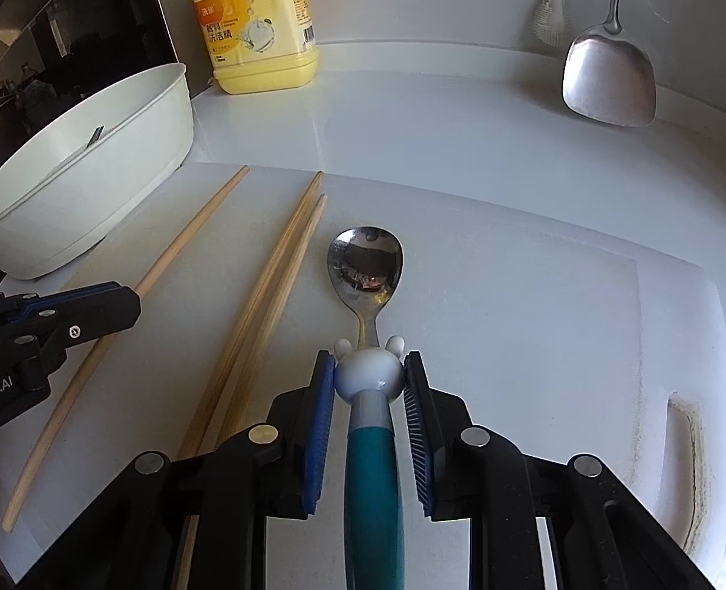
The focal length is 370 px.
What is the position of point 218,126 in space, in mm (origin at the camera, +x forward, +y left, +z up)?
(340, 152, 174)

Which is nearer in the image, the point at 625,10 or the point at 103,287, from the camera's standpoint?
the point at 103,287

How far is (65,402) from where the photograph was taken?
0.472 feet

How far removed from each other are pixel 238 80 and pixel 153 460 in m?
0.448

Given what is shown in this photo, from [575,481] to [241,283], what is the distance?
163 millimetres

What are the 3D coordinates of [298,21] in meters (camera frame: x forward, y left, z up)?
(0.323, 0.072, 0.298)

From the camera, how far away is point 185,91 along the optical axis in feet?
0.895

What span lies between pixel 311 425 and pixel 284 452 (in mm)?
11

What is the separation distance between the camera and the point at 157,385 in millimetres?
146

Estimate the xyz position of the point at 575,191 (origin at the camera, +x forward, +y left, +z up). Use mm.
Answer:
(209, -139, 67)

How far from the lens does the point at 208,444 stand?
12.5cm

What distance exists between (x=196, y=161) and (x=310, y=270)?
0.198 m

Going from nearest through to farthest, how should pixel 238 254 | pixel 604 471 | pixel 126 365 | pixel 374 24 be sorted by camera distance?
pixel 604 471 < pixel 126 365 < pixel 238 254 < pixel 374 24

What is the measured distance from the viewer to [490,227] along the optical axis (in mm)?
184

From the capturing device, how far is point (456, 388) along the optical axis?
0.132m

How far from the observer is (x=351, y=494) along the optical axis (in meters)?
0.084

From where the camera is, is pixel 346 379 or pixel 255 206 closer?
pixel 346 379

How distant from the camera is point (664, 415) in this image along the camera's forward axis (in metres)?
0.108

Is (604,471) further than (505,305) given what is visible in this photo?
No

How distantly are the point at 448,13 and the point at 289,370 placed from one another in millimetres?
401

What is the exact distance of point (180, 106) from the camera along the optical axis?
0.866ft

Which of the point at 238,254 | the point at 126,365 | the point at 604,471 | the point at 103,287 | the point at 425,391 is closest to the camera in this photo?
the point at 604,471

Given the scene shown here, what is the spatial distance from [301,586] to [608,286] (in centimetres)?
17.8
